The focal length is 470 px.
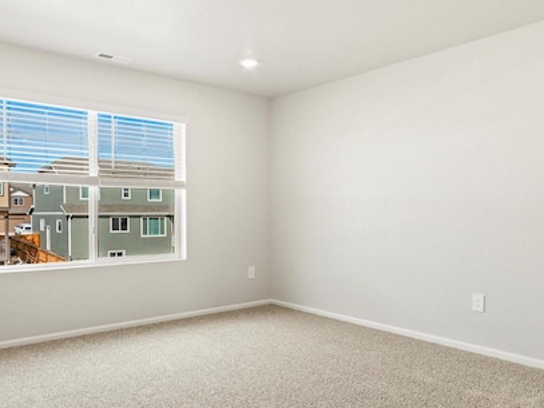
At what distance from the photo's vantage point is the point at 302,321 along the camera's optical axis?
4.40m

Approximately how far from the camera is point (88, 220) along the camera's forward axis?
158 inches

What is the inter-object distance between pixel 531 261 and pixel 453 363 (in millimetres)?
860

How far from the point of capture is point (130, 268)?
4155 millimetres

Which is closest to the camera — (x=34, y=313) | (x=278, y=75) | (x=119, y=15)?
(x=119, y=15)

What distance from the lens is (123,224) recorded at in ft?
14.1

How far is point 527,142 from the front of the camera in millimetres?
3293

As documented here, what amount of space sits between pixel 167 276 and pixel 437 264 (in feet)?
7.76

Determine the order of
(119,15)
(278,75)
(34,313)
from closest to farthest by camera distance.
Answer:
(119,15) < (34,313) < (278,75)

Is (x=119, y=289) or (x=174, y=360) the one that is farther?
(x=119, y=289)

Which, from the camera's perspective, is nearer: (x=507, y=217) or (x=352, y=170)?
(x=507, y=217)

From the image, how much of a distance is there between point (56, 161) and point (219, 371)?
2166mm

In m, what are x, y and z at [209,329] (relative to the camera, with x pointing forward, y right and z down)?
(4.06, -0.55, 1.08)

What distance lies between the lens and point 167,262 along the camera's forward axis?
4401mm

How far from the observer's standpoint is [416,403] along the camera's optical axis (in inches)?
101

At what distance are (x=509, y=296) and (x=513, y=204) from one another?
640 millimetres

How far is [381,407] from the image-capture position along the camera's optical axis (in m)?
2.51

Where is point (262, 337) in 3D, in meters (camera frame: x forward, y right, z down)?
(3.84, -0.08, 1.08)

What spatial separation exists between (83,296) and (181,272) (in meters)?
0.94

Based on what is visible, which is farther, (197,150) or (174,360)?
(197,150)

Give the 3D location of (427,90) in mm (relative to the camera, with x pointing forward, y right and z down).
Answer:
(3885, 1243, -918)

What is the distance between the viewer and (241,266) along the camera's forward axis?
498 centimetres

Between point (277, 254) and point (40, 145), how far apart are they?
262 centimetres
